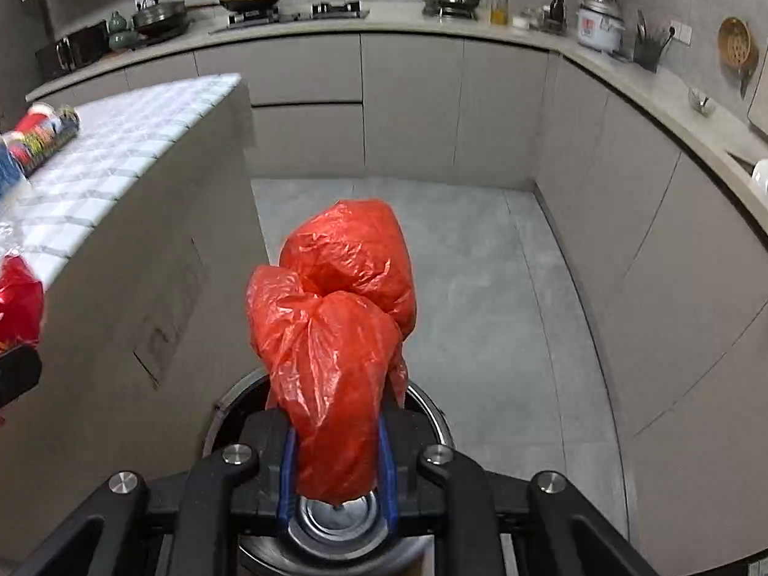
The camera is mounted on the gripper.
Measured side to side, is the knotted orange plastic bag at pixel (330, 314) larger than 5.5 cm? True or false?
False.
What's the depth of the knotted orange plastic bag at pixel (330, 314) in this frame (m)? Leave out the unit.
0.112
